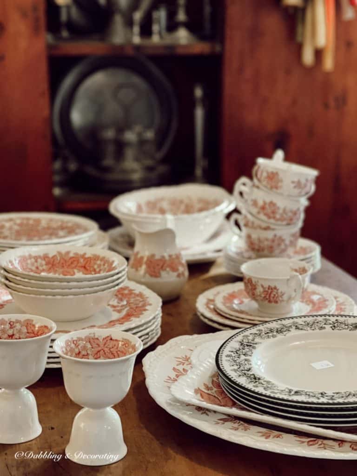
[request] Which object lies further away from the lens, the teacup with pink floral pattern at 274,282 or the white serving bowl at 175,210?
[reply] white serving bowl
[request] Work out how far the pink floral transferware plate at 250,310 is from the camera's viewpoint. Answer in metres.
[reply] 1.51
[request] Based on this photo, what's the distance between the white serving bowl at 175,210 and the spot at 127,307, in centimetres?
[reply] 48
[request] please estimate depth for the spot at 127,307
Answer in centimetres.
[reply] 149
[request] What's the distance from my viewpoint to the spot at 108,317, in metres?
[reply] 1.46
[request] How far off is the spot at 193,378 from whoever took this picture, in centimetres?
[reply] 128
